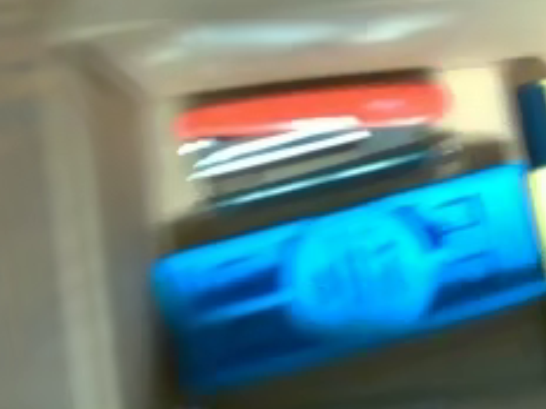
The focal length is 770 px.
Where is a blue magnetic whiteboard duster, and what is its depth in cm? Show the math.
Pixel: (330, 285)
Edge pixels: (170, 330), (532, 232)
Size in the image = sqrt((532 - 170)^2 + (330 - 232)^2) = 375 px
Actual size ≈ 14.4 cm
Depth = focal length * actual size / size in the image = 770 * 14.4 / 375 = 29.6 cm
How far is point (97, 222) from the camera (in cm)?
22.2
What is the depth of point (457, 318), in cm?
28.3
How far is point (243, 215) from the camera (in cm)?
30.3
